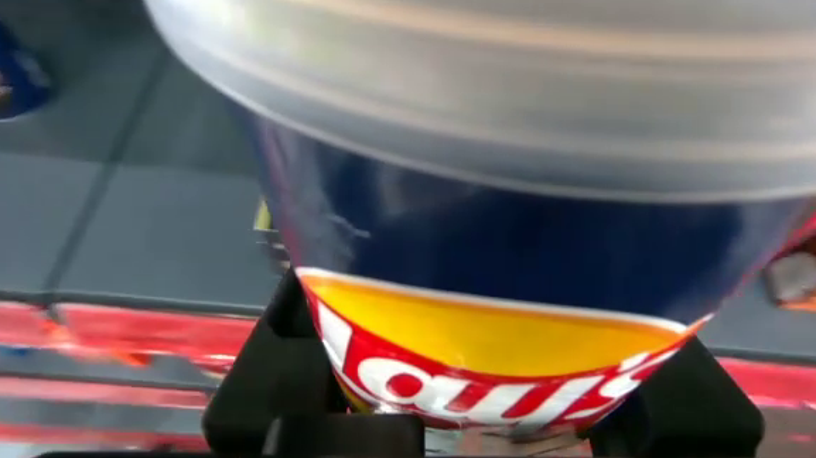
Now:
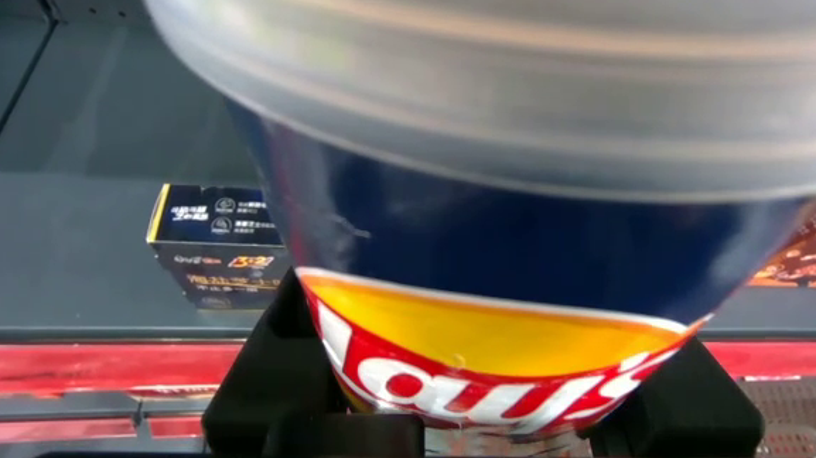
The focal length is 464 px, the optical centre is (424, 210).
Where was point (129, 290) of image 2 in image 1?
[224, 271]
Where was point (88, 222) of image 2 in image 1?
[191, 210]
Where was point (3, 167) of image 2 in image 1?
[124, 158]
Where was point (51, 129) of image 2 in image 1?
[162, 127]
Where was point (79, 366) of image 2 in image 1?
[181, 335]
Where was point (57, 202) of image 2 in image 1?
[166, 191]
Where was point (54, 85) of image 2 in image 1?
[165, 88]
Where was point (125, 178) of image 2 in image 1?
[222, 173]
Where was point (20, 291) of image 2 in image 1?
[136, 266]
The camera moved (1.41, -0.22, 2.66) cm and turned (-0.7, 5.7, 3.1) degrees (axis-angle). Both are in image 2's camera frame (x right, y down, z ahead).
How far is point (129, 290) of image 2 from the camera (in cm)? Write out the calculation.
Match in image 1: (224, 271)
Lens distortion: small
With the camera's turn undone = (224, 271) rotated by (0.7, -5.7, -3.1) degrees = (171, 281)
Disparity in x = 171 − 129 = 42 px
Pixels from centre = 171 − 424 = -253 px
Depth = (focal length × move right − pixels from centre × move ahead) ÷ disparity = (464 × 1.41 − (-253) × 2.66) ÷ 42 = (654.24 − (-672.98)) ÷ 42 = 1327.22 ÷ 42 = 31.6 cm
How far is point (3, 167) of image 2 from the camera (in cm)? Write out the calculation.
Match in image 1: (124, 158)
Lens distortion: small
With the camera's turn undone = (124, 158) rotated by (0.7, -5.7, -3.1) degrees = (51, 167)
Disparity in x = 51 − 3 = 48 px
Pixels from centre = 51 − 424 = -373 px
Depth = (focal length × move right − pixels from centre × move ahead) ÷ disparity = (464 × 1.41 − (-373) × 2.66) ÷ 48 = (654.24 − (-992.18)) ÷ 48 = 1646.42 ÷ 48 = 34.3 cm
